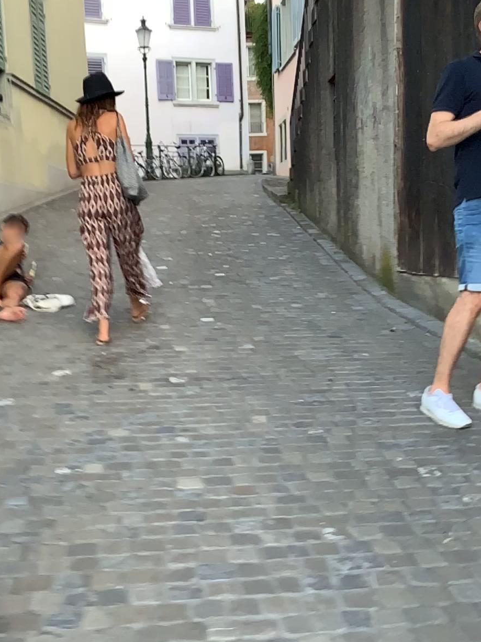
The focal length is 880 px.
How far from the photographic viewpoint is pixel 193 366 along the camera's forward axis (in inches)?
185

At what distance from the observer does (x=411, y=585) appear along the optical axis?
2531mm

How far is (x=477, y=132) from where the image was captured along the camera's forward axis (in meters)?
3.86

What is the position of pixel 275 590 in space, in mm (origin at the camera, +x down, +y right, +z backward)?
(769, 100, -2509)

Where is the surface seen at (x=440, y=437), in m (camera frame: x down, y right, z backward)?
(0.50, 0.85, -3.78)

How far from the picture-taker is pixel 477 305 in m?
4.01

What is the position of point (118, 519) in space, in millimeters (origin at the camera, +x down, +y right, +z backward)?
(676, -414, -2962)

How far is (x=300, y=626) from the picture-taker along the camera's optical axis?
7.59 feet

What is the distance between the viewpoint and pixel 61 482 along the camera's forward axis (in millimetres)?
3285

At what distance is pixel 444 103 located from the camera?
397cm

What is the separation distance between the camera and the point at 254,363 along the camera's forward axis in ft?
15.8

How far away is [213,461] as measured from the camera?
3.49 metres
